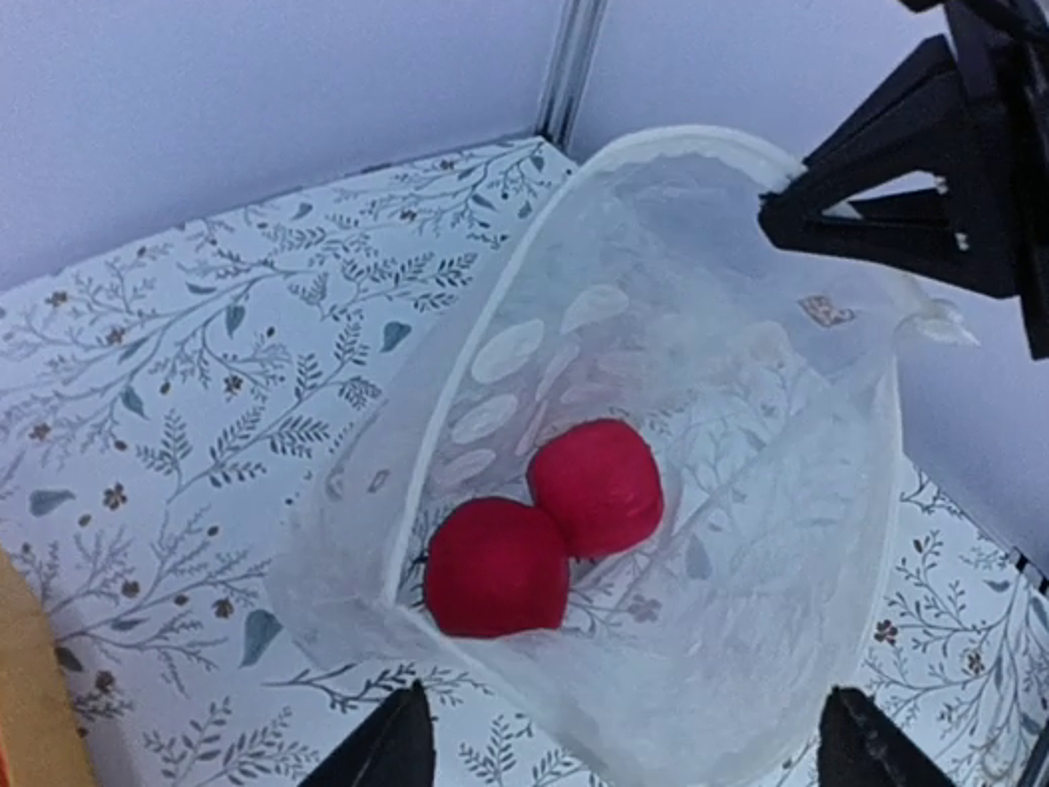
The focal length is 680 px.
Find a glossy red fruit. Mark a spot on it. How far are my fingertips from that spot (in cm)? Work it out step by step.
Where the fingertips would meet: at (627, 723), depth ≈ 9.4 cm
Glossy red fruit: at (496, 578), depth ≈ 27.9 cm
Forward = object depth - fingertip depth = 27.9 - 9.4 = 18.5 cm
Right of the fingertips ≈ -5.5 cm
Down from the fingertips ≈ 3.3 cm
Straight-line distance = √(forward² + right² + down²) = √(18.5² + (-5.5)² + 3.3²) = 19.6 cm
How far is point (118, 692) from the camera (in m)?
0.246
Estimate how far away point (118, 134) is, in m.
0.386
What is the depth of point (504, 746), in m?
0.295
